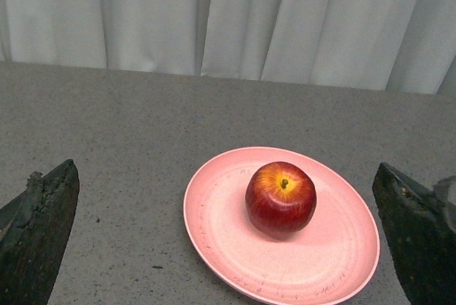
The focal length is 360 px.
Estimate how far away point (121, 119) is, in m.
0.605
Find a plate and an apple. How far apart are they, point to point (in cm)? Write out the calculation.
Plate: at (342, 264), depth ≈ 38.5 cm
Apple: at (279, 197), depth ≈ 37.9 cm
Difference across the image ≈ 10.3 cm
Depth difference = 38.5 - 37.9 = 0.6 cm
Straight-line distance = sqrt(difference across the image^2 + depth difference^2) = sqrt(10.3^2 + 0.6^2) = 10.3 cm
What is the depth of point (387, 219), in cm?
9.3
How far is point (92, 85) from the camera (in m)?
0.695
